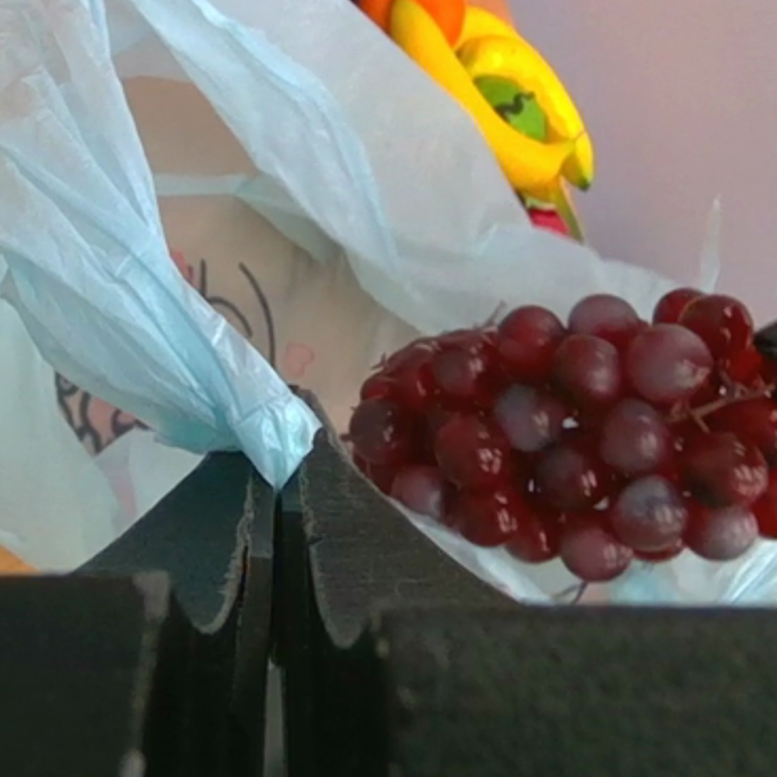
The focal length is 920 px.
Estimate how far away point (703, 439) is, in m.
0.243
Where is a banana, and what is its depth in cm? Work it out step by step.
Position in the image: (530, 159)
Endpoints: (390, 28), (560, 179)
Size in pixels = sqrt((560 - 390)**2 + (179 - 28)**2) = 227 px
True size ~ 15.5 cm
Distance = focal length * true size / size in pixels = 920 * 15.5 / 227 = 62.8 cm
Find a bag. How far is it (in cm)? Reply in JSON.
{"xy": [30, 151], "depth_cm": 13.1}
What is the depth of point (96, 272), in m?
0.124
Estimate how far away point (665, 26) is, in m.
0.825
